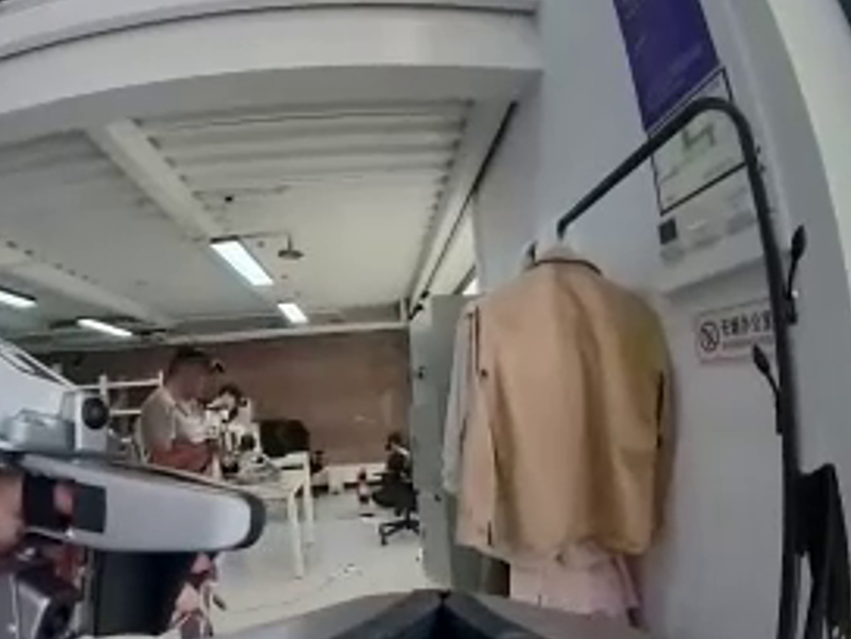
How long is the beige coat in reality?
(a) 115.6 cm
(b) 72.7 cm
(b)
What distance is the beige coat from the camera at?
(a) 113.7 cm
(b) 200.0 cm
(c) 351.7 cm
(a)
